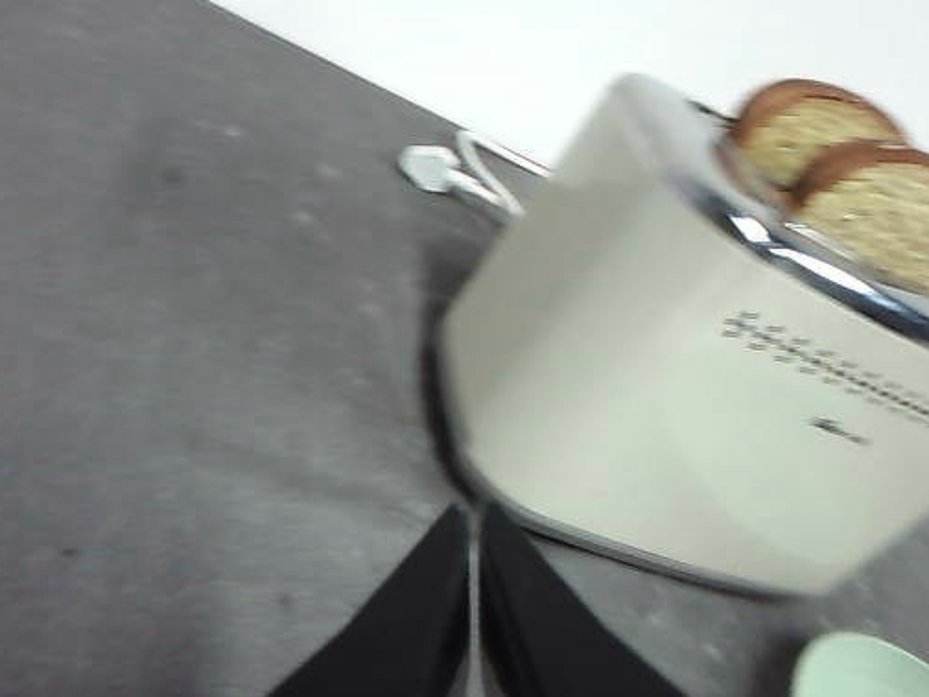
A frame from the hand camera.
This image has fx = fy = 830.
> From the camera's perspective, should a hand pushing the toaster sideways away from the gripper start on its left or right side?
left
> Suppose a camera move to centre the toaster is too large. Which side of centre will the toaster end up on, left or right?
left
